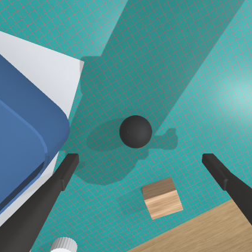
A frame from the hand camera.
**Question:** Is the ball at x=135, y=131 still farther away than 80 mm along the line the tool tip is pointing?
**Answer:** no

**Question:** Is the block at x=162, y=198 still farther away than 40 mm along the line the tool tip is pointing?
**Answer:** yes

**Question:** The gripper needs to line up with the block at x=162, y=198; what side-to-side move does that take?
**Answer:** Best guess: 1.3 in to the right.

